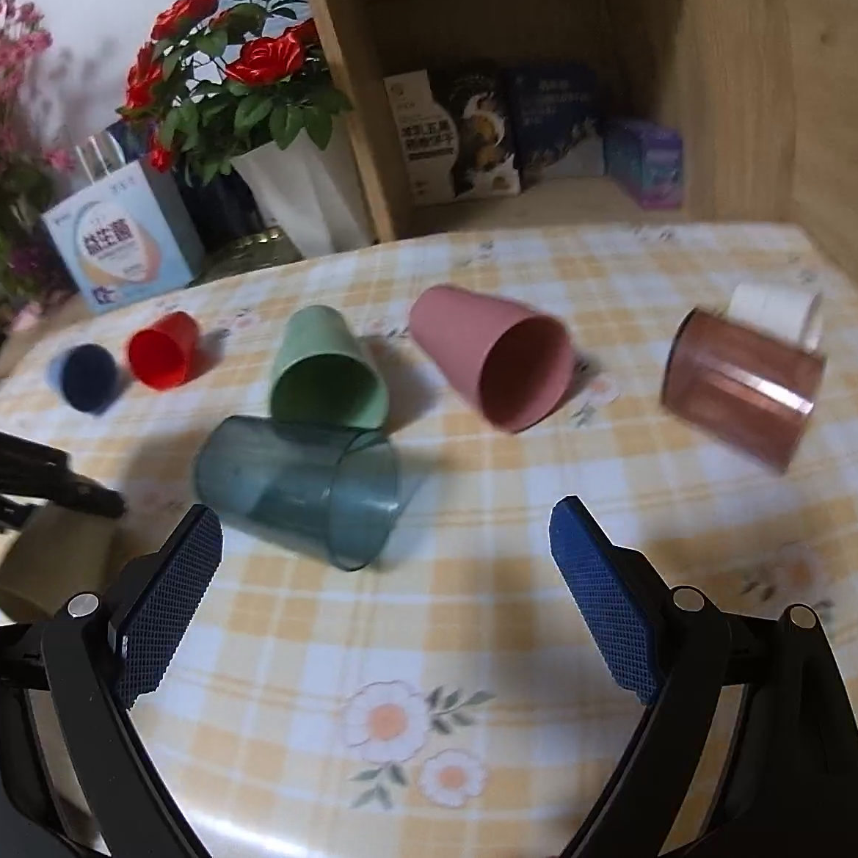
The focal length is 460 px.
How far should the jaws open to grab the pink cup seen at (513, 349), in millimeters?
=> 62 mm
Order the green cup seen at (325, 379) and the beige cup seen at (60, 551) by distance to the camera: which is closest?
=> the beige cup
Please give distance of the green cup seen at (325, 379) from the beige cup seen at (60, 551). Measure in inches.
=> 8.2 in
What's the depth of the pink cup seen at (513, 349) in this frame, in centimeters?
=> 28.2 cm
